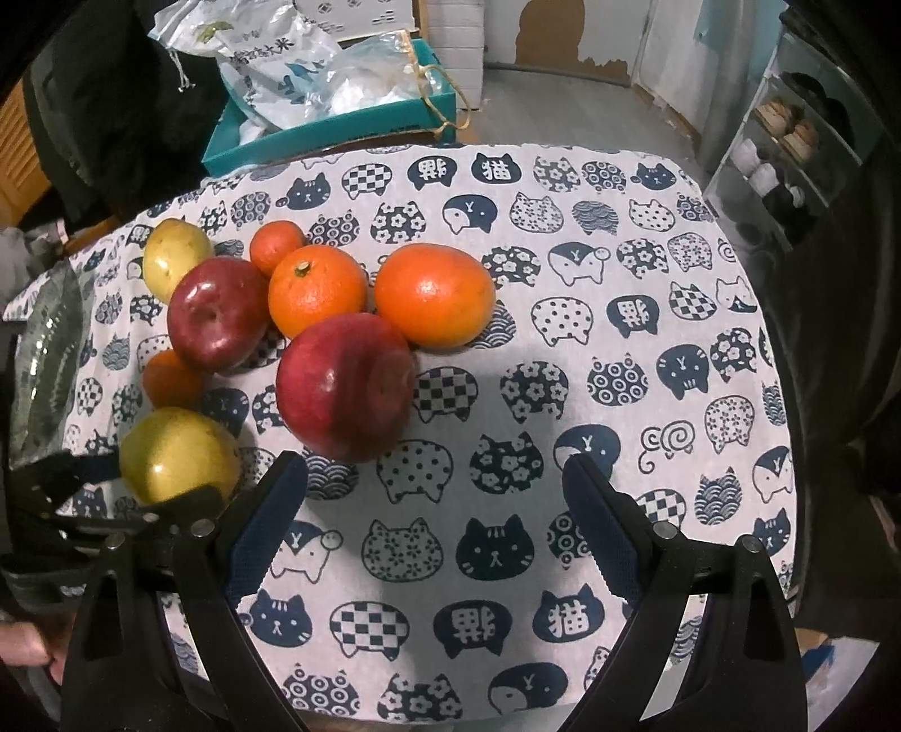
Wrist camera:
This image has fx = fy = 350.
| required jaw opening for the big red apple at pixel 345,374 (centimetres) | 6.5 |
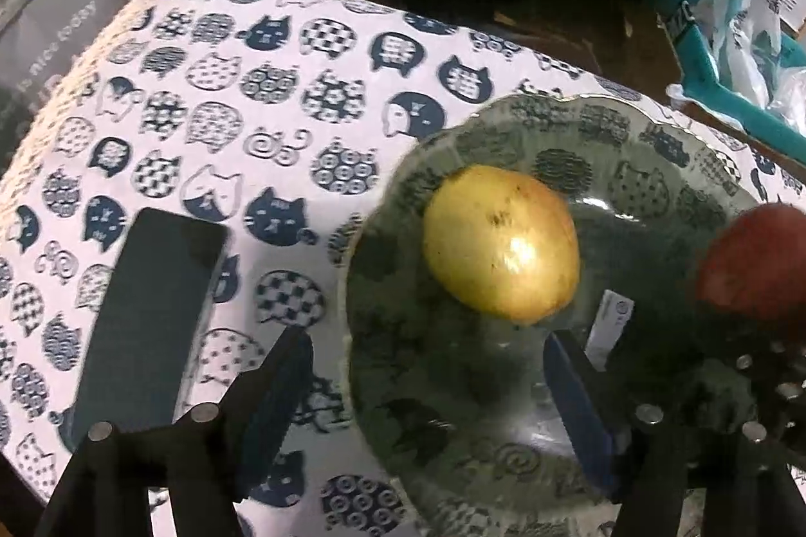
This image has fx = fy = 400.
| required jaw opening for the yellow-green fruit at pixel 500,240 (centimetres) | 7.5 |
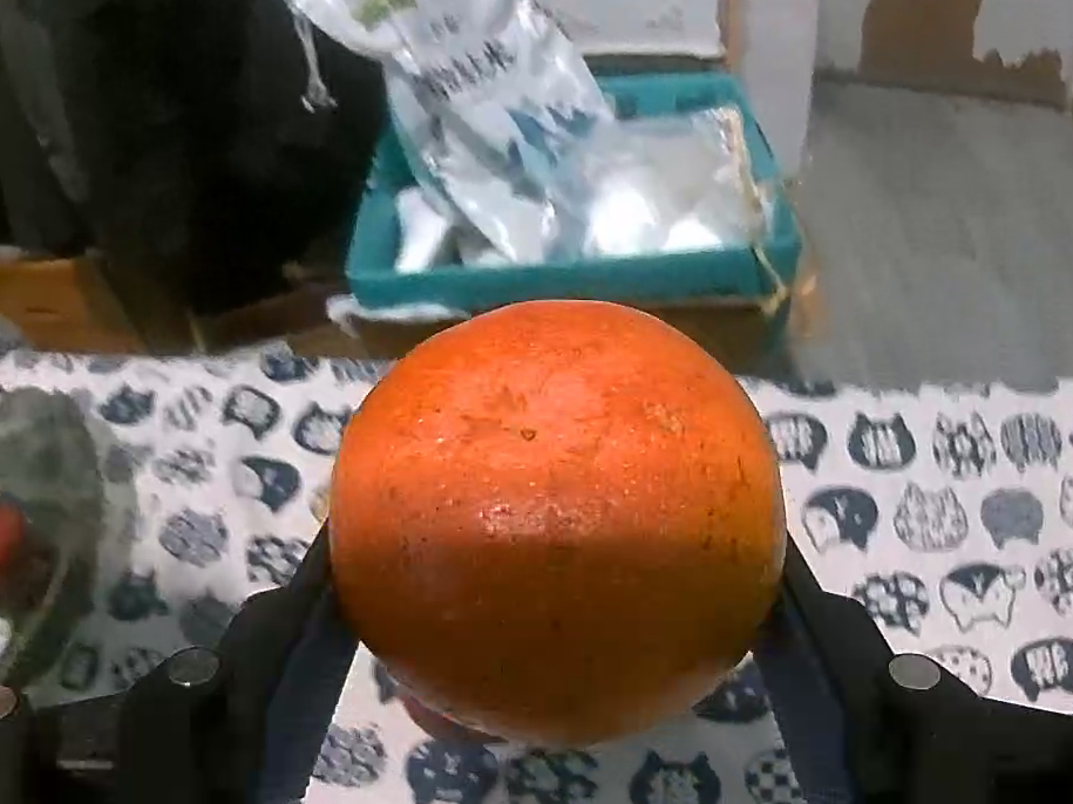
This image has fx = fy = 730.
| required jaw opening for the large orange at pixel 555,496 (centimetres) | 6.1 |
